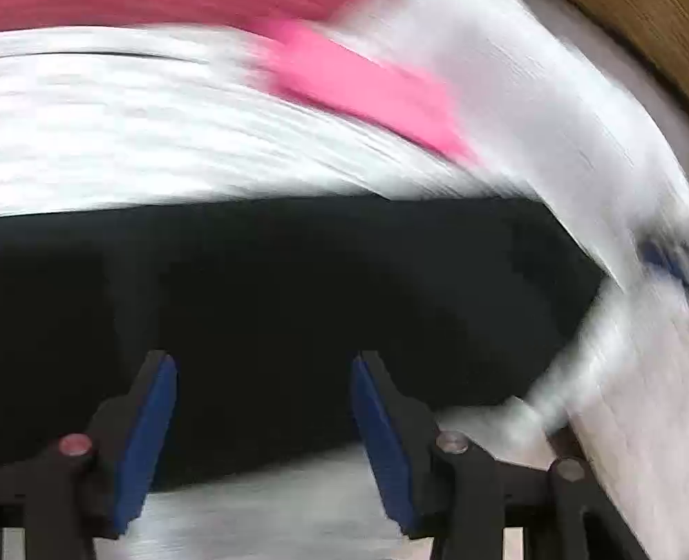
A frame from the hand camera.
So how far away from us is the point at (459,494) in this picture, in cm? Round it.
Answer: Somewhere near 7 centimeters.
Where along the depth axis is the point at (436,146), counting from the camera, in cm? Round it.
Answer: Its depth is about 57 centimeters.
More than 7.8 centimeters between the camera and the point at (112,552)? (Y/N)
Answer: Y.
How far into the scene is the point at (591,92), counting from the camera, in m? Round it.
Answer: Depth: 0.56 meters.
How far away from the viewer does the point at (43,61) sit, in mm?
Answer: Roughly 316 millimeters.
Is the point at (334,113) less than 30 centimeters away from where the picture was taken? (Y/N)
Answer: N.
